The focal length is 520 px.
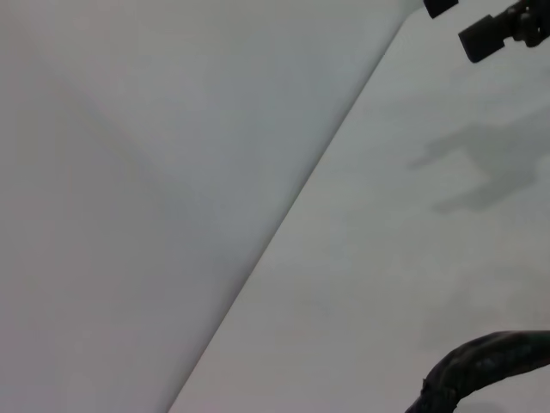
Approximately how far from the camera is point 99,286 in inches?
15.76

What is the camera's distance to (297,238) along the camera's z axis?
51.8 centimetres

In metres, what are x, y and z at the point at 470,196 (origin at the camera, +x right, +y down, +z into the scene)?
(0.173, -0.011, 0.455)

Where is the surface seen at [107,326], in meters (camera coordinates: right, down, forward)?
(-0.126, 0.092, 0.411)

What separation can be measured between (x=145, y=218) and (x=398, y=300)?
0.21 metres

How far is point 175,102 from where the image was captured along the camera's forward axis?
0.43 m

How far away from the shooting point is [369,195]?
1.677 feet

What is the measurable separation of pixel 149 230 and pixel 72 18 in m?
0.17

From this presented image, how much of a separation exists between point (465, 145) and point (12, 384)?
42.4 centimetres

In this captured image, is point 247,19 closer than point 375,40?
Yes

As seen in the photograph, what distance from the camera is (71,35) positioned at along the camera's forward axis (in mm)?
360

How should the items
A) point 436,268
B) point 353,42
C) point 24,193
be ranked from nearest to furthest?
point 24,193, point 436,268, point 353,42

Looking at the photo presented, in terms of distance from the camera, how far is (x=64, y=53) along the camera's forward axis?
35.8cm

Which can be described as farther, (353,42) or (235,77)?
(353,42)

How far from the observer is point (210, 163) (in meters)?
0.47

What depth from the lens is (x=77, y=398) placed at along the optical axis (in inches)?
15.67

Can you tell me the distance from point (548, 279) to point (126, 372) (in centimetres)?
32.9

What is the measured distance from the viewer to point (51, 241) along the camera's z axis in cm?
36.7

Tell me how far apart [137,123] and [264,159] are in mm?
152

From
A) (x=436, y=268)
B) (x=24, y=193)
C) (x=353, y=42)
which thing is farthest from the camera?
(x=353, y=42)

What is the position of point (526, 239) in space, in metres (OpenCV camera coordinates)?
(0.196, 0.024, 0.404)

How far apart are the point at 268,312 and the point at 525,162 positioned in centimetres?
25.8
